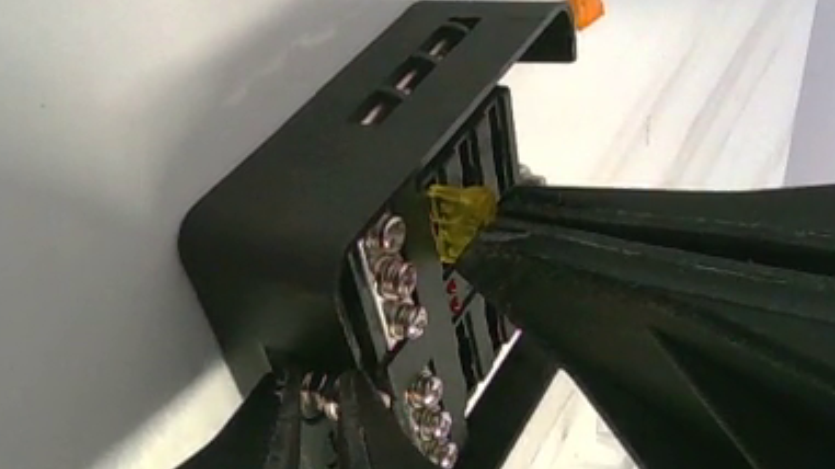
Input: Distance of the yellow fuse at pixel (x=463, y=211) from the gripper fingertips? I need it in mm. Leave out the unit.
Output: 44
